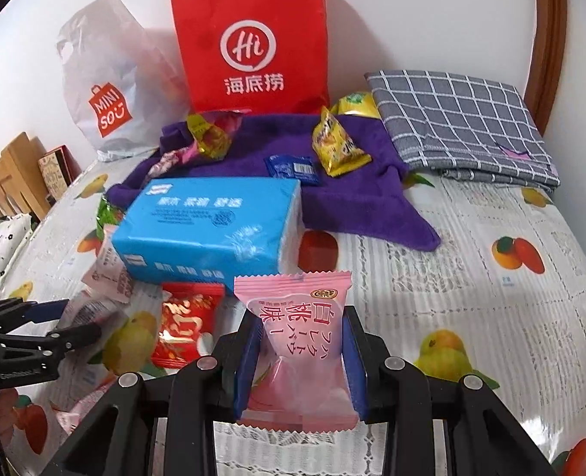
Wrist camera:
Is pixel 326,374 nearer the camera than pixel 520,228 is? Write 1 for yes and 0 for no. 1
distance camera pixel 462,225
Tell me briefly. About 247mm from the camera.
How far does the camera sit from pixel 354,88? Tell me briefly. Its depth is about 440mm.
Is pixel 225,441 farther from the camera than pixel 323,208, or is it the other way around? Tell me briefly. Probably pixel 323,208.
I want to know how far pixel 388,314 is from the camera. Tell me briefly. Somewhere near 189mm.
